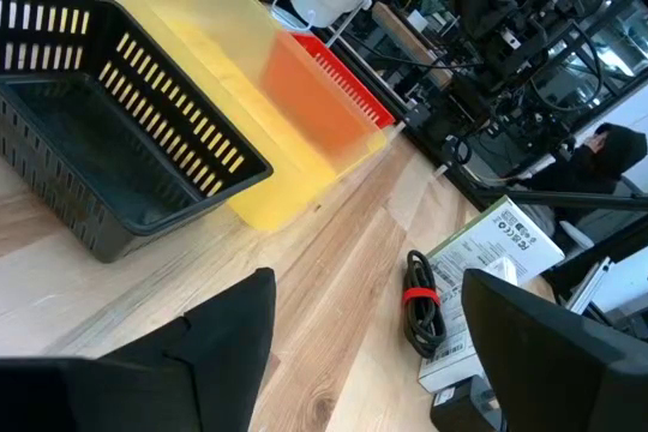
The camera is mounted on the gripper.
pixel of the white box ... (493, 245)
